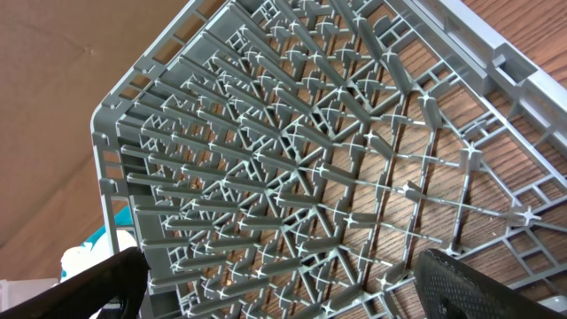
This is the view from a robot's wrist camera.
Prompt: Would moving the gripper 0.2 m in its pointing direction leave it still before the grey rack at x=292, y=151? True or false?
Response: True.

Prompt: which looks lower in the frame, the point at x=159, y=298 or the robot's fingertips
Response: The point at x=159, y=298.

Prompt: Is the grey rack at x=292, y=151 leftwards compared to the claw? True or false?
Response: False.

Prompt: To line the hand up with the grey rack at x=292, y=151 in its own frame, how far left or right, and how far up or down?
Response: 0.013 m to the right and 0.076 m down.

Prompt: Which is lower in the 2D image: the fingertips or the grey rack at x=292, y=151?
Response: The fingertips.

